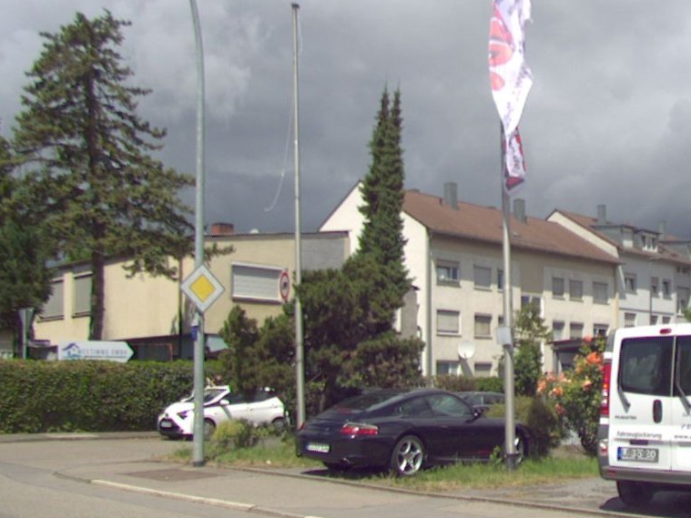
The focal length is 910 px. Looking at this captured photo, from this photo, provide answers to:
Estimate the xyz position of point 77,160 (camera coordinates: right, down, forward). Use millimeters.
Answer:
(-7701, -2725, 28703)

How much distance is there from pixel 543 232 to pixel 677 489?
51.0 metres

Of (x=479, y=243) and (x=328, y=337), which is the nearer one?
(x=328, y=337)

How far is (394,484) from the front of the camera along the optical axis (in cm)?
1217

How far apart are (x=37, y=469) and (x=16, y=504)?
5777 mm

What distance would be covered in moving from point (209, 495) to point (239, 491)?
0.63 metres

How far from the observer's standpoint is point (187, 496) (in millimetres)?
11672

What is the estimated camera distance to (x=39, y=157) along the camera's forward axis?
1151 inches

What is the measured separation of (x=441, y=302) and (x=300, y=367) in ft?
105

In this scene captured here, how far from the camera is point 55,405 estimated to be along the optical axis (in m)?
25.1

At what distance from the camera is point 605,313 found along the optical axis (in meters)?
58.0

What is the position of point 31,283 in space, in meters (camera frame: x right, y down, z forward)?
(-8.55, 0.74, 26.90)

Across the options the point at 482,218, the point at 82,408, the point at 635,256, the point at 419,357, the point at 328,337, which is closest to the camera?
the point at 328,337

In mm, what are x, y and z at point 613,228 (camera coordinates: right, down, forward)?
(18305, -2103, 60633)

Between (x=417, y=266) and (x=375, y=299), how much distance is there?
30.7 m

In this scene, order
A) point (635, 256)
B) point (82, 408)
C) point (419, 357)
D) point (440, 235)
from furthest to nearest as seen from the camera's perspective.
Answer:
point (635, 256)
point (440, 235)
point (82, 408)
point (419, 357)

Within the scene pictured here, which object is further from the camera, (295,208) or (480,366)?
(480,366)

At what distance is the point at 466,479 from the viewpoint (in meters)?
11.9

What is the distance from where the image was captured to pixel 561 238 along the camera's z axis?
2355 inches

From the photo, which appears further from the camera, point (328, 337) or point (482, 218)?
point (482, 218)

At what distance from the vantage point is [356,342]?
16758mm

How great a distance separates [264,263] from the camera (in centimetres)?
3595

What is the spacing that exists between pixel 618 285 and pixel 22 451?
4588 cm
